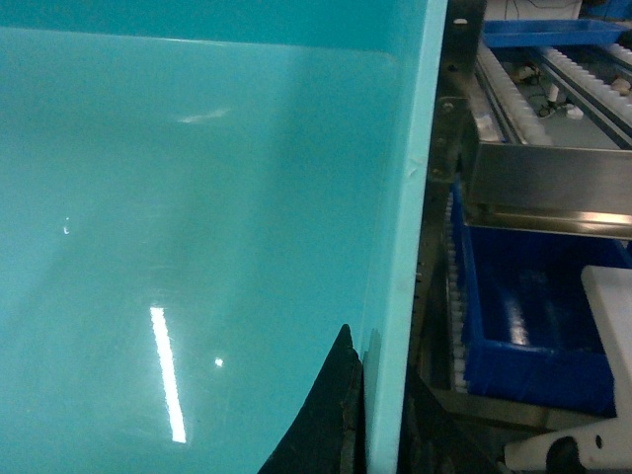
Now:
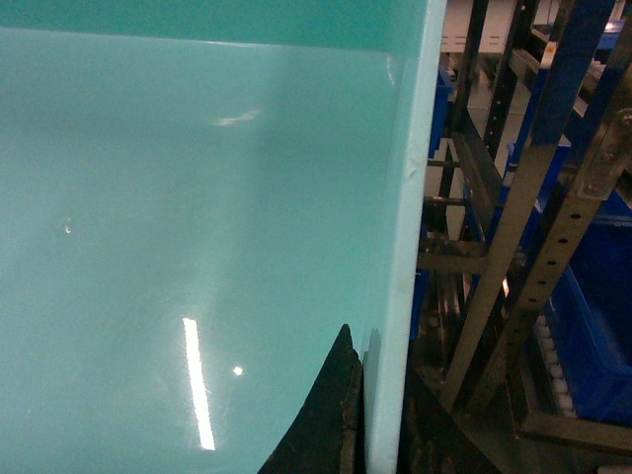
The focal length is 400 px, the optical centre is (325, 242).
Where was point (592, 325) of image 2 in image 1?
[476, 304]
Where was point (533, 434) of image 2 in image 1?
hidden
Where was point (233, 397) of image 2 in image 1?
out of view
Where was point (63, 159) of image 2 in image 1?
out of view
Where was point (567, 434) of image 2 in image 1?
[457, 409]
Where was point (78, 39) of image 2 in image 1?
out of view
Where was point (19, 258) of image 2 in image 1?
out of view
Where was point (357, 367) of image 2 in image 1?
on the gripper
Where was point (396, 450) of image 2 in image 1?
on the gripper
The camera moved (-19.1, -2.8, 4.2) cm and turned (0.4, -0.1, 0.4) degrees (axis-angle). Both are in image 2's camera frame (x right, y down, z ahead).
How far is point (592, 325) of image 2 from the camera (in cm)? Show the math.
Same point in image 1: (476, 304)
Lens distortion: small
Corrected for the turn = (476, 304) rotated by (-0.4, 0.1, -0.4) degrees = (477, 306)
Parallax in x = 477 − 592 = -115 px
Pixels from centre = 477 − 325 = 152 px
Depth = (focal length × move right − pixels from centre × move ahead) ÷ parallax = (400 × (-19.1) − 152 × 4.2) ÷ (-115) = (-7640 − 638.4) ÷ (-115) = -8278.4 ÷ (-115) = 72.0 cm
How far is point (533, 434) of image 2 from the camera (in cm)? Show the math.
Same point in image 1: hidden, so can't triangulate
Depth by eye ≈ 78.1 cm
